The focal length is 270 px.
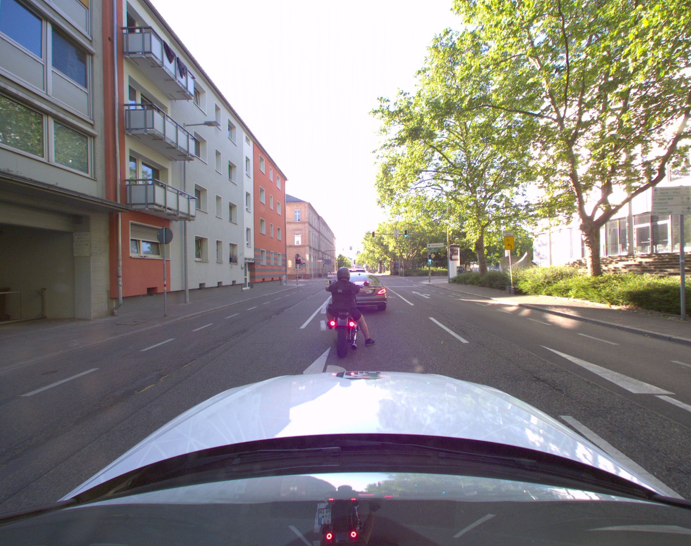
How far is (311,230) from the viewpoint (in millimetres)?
51979

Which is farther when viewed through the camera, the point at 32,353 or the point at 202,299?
the point at 202,299

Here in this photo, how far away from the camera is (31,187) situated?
678cm

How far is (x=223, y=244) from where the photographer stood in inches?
684

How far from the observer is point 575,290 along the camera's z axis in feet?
35.5

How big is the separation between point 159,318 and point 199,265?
5.59m

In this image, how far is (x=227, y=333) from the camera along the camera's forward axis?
725 cm

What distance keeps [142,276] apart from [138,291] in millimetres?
573

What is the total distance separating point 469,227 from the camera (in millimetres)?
18470

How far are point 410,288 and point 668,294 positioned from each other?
14.9 meters

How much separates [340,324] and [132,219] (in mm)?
10267

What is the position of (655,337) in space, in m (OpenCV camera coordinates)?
(6.95, 1.43, 5.88)

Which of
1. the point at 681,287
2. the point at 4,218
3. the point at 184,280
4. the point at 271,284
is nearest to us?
the point at 681,287

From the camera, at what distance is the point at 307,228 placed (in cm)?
4875

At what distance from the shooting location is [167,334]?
729cm

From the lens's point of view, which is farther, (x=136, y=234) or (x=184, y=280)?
(x=184, y=280)

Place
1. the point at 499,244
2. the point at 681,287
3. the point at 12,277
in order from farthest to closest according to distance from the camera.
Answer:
the point at 499,244 > the point at 12,277 > the point at 681,287

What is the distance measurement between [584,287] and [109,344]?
1537 centimetres

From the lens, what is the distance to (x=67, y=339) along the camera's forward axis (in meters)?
6.97

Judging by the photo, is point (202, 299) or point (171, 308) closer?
point (171, 308)

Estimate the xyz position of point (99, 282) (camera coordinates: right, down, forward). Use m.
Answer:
(-8.26, 0.32, 9.47)

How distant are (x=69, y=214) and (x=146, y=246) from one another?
281cm

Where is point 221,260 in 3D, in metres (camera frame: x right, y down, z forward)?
(-7.75, -0.78, 17.31)
